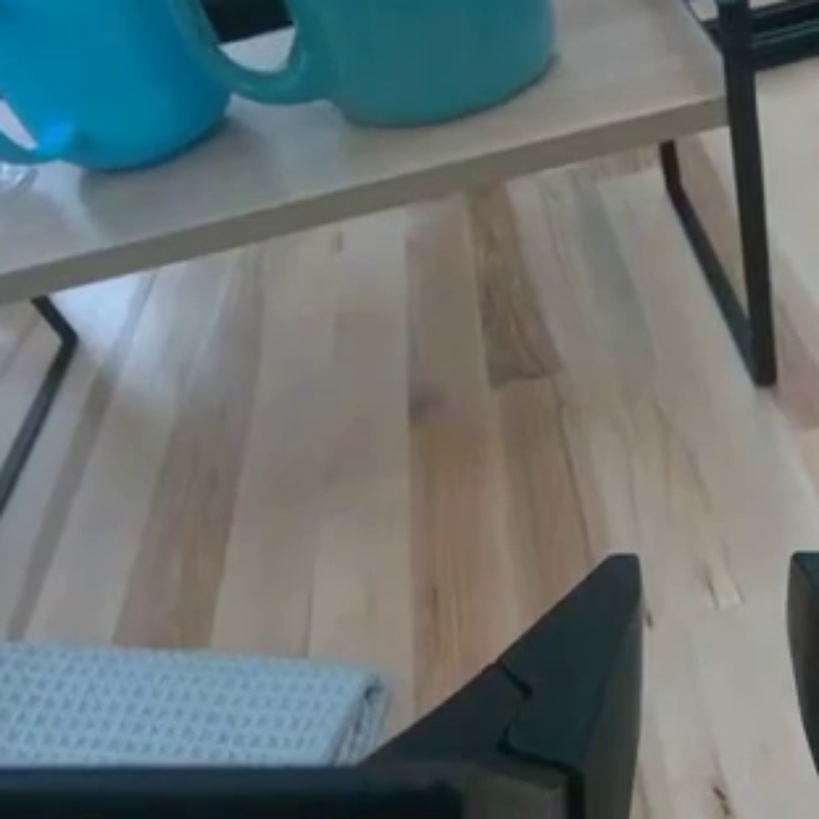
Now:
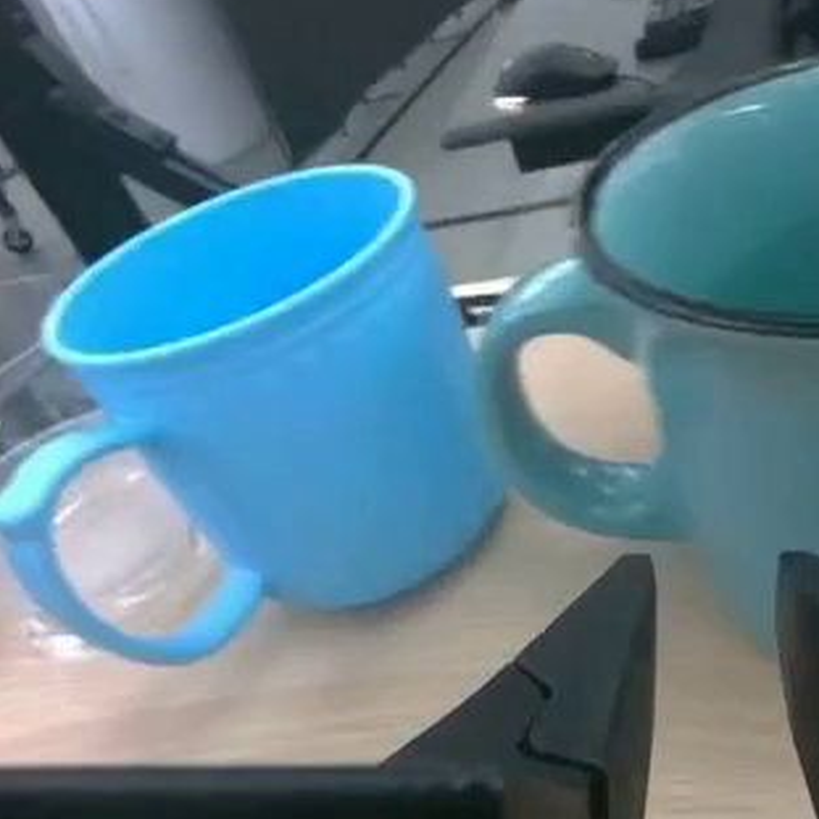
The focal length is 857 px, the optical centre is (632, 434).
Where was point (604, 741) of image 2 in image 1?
on the gripper
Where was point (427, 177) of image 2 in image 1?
hidden
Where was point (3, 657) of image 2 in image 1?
out of view
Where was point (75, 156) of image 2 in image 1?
out of view
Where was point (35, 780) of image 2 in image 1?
on the gripper
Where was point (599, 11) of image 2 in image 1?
out of view
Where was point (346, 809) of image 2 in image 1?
on the gripper
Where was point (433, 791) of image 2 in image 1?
on the gripper
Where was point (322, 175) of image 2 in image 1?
out of view
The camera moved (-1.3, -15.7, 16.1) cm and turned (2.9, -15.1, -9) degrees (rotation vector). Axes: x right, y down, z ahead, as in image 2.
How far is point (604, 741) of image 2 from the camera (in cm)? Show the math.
Same point in image 1: it moves with the camera, so can't triangulate
Depth by eye ≈ 6.1 cm
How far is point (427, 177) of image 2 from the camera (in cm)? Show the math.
Same point in image 1: hidden, so can't triangulate
Depth by eye ≈ 306.0 cm
